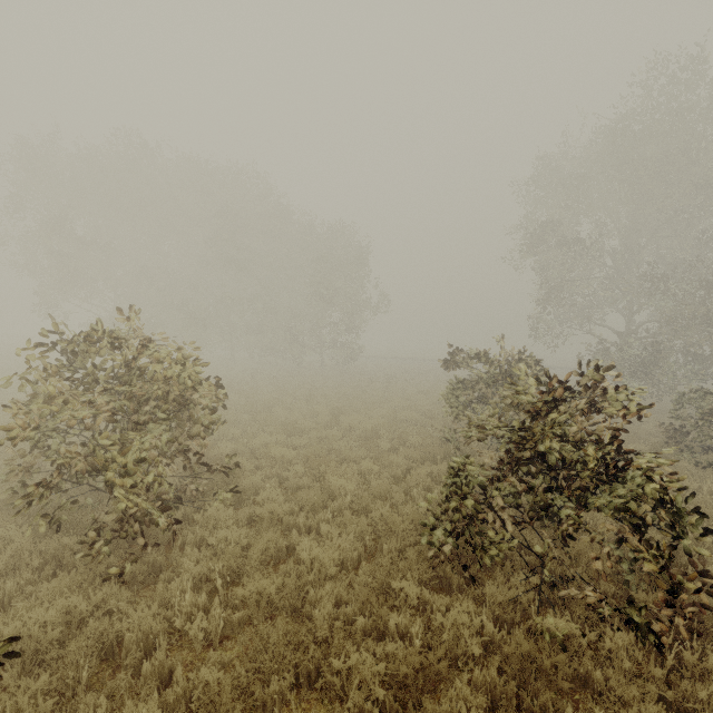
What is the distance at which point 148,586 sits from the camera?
5.19 m

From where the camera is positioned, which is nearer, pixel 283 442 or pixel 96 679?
pixel 96 679

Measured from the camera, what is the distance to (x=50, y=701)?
310 centimetres

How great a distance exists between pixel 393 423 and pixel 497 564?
759 cm

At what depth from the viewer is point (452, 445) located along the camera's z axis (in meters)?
9.80

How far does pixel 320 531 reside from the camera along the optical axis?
20.3ft

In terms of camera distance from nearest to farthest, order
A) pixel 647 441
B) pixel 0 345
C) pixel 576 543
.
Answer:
pixel 576 543 < pixel 647 441 < pixel 0 345

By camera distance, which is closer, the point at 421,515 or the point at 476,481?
the point at 476,481

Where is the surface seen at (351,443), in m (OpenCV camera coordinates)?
(-0.16, 2.76, 11.27)

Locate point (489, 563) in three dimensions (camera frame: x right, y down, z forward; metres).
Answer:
(1.88, 2.92, 5.04)

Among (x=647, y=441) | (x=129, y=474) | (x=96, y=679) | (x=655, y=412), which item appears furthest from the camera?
(x=655, y=412)

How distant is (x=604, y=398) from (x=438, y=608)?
376 centimetres

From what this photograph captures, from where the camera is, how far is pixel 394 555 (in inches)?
227

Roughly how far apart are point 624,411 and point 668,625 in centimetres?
244

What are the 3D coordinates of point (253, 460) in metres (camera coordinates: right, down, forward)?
(-2.69, 2.72, 9.30)

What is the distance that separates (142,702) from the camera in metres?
3.53

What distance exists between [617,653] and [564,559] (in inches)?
71.6

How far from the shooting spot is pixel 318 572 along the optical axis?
17.3ft

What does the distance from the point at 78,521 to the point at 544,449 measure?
758cm

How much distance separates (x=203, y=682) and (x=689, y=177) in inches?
1005

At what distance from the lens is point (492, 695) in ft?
12.2

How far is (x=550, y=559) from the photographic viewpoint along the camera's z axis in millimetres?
5219

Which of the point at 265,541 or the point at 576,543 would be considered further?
the point at 576,543
